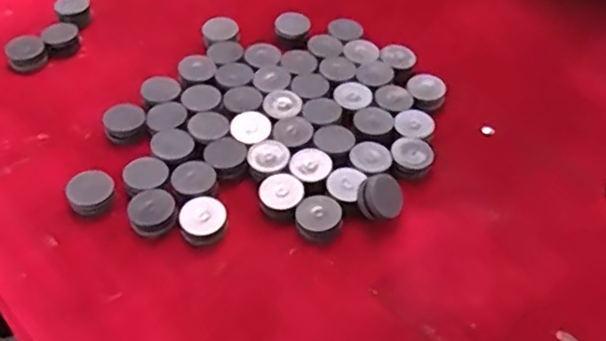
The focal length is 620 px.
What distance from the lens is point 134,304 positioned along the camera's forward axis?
0.419m

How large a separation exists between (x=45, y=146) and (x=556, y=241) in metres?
0.413

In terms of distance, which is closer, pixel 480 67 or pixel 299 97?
pixel 299 97

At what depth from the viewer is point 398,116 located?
1.722ft

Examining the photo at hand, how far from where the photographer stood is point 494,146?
52.7 cm

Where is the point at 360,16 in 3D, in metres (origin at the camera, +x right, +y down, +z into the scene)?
(0.061, -0.165, 0.663)

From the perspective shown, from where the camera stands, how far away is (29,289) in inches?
16.47

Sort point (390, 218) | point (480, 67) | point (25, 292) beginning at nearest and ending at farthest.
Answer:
point (25, 292), point (390, 218), point (480, 67)

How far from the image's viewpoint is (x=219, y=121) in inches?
20.32

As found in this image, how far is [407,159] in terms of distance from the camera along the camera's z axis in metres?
0.496

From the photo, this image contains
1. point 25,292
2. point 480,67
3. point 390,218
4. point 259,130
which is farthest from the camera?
point 480,67

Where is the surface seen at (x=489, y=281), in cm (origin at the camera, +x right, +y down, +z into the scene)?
(13.2, 7.9, 44.1)

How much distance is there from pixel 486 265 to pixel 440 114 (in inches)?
6.01

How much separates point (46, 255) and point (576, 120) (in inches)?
18.18

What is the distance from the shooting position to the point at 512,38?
2.166 ft

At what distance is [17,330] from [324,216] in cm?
21.7

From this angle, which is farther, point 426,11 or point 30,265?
point 426,11

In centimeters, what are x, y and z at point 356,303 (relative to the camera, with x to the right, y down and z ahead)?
(3.7, 9.1, 42.6)

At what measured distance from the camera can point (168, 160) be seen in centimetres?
48.7

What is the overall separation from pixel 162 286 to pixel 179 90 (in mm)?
187

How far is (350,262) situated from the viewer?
0.445 meters

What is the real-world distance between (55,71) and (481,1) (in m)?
0.455

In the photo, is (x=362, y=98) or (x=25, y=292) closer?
(x=25, y=292)
